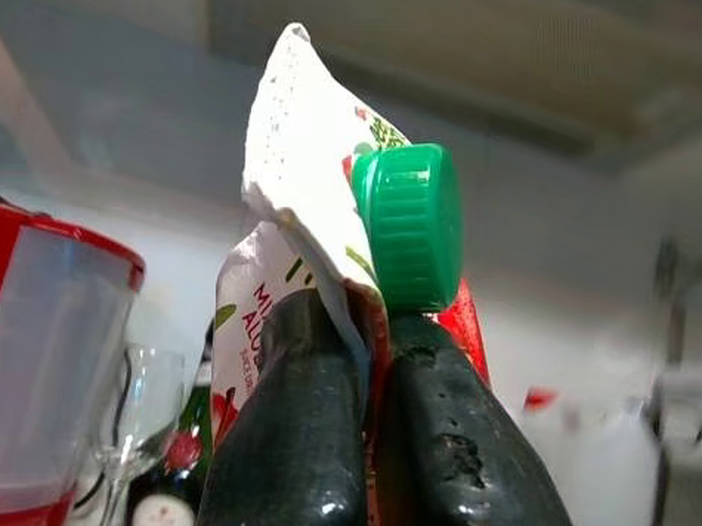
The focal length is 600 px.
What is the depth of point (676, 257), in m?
0.833
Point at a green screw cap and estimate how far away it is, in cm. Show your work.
Pixel: (407, 226)
Edges: (396, 146), (435, 312)
Apparent size = √((435 - 396)² + (312 - 146)²) = 171 px
Actual size ≈ 2.7 cm
Depth = focal length × actual size / apparent size = 600 × 2.7 / 171 = 9.5 cm
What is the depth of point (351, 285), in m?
0.076
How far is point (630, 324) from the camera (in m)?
0.807
